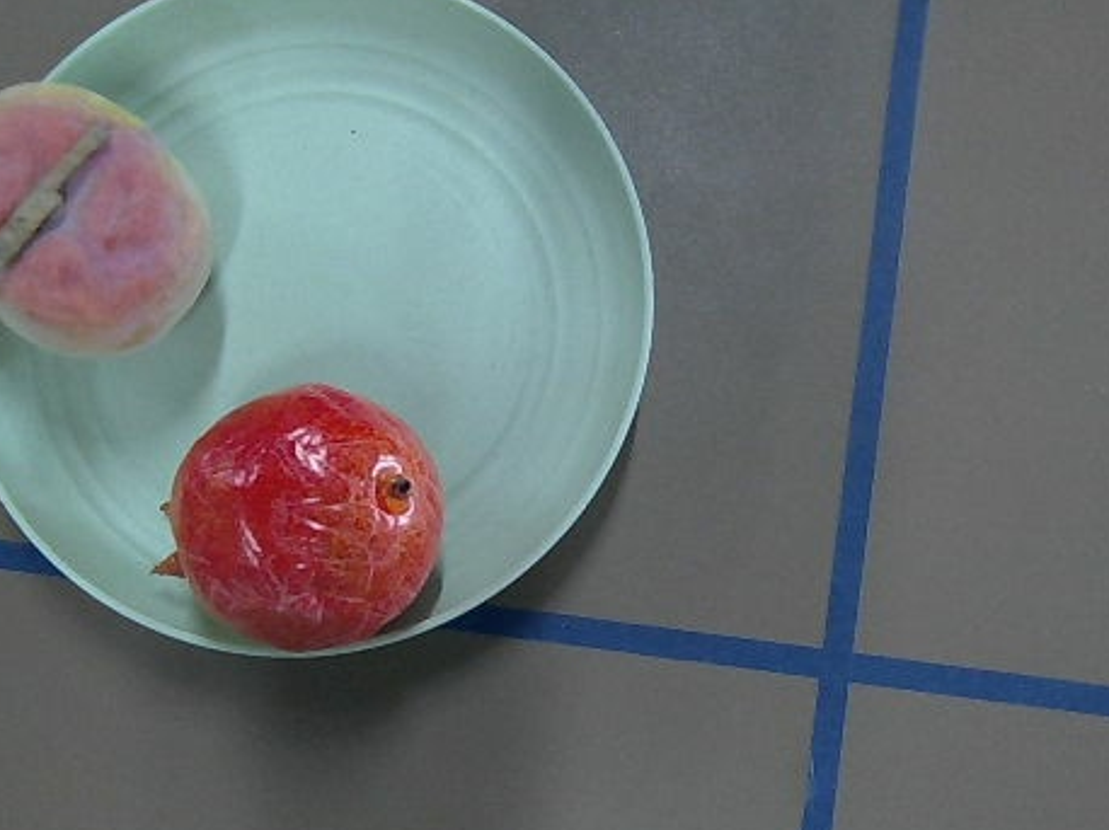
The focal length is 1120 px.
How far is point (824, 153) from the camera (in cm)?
39.5
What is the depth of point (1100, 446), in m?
0.39
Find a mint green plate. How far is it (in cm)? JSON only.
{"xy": [432, 248], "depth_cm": 39.1}
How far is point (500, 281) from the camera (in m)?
0.39
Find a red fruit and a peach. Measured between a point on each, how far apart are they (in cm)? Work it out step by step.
Red fruit: pixel (308, 502), depth ≈ 31.2 cm
Peach: pixel (66, 218), depth ≈ 32.3 cm
Difference in the image plane ≈ 11.0 cm
Depth difference = 32.3 - 31.2 = 1.1 cm
Straight-line distance = √(difference in the image plane² + depth difference²) = √(11.0² + 1.1²) = 11.1 cm
